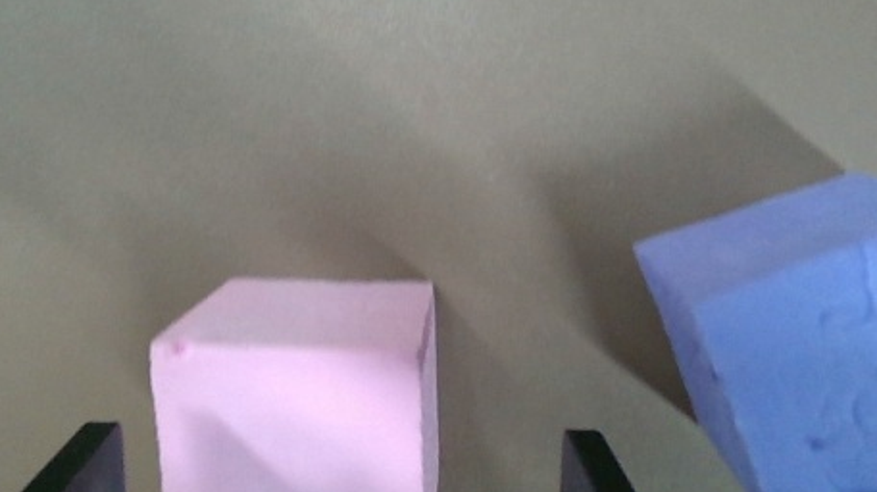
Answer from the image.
Prompt: If someone meant to list the pink block at (293, 385) and the blue block at (831, 308) from left to right but mistakenly went right to left, which would they name first, the pink block at (293, 385) or the blue block at (831, 308)?
Response: the blue block

Prompt: If this photo were flipped vertically, top to bottom, would the blue block at (831, 308) be on the left or right side of the pink block at (293, 385)?
Response: right

